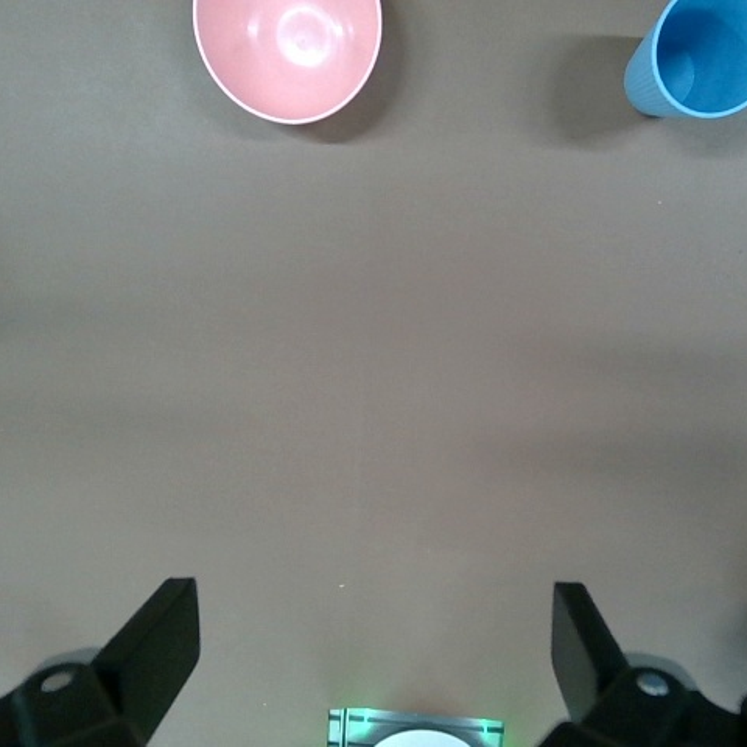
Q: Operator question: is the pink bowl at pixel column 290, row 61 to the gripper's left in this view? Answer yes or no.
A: Yes.
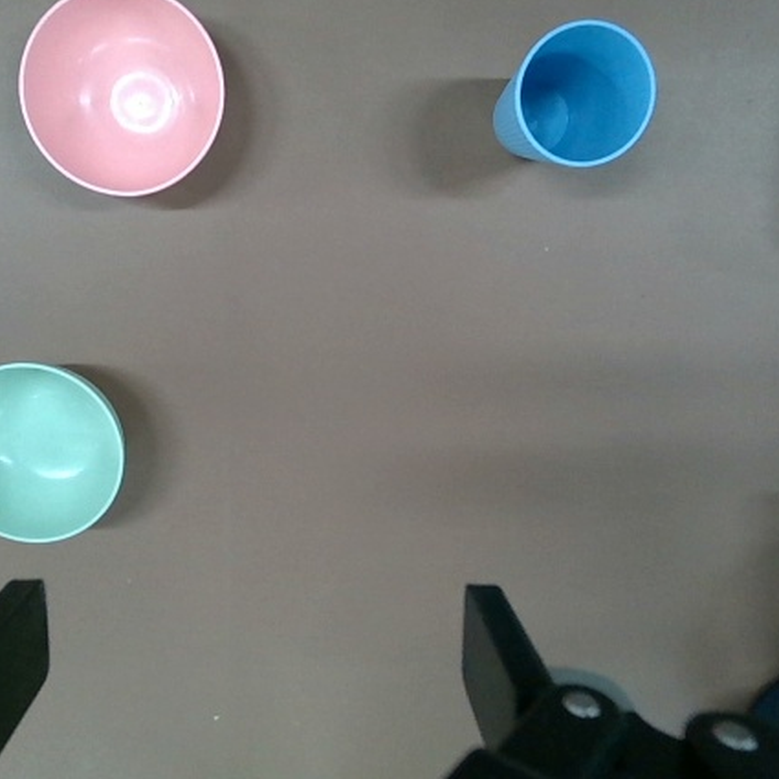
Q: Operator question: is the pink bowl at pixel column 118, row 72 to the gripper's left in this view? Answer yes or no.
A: Yes.
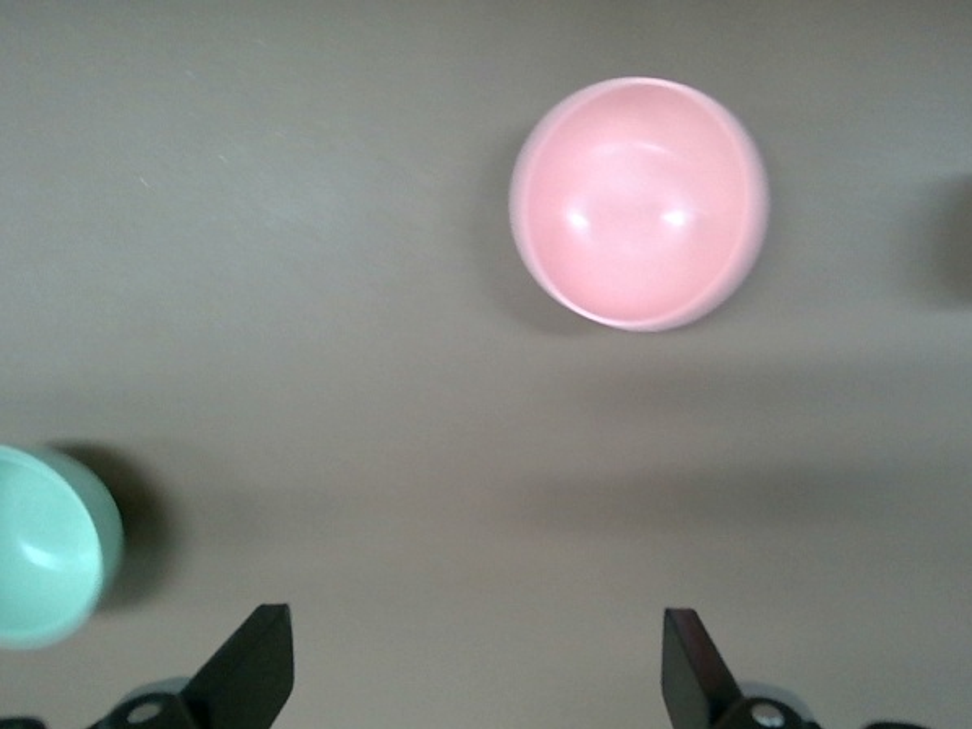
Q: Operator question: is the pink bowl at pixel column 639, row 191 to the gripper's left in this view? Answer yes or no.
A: No.
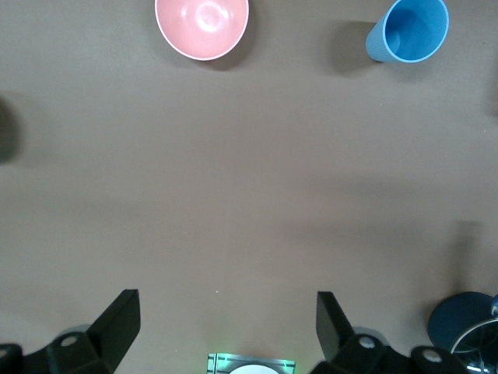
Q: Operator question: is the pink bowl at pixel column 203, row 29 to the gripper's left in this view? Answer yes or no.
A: Yes.
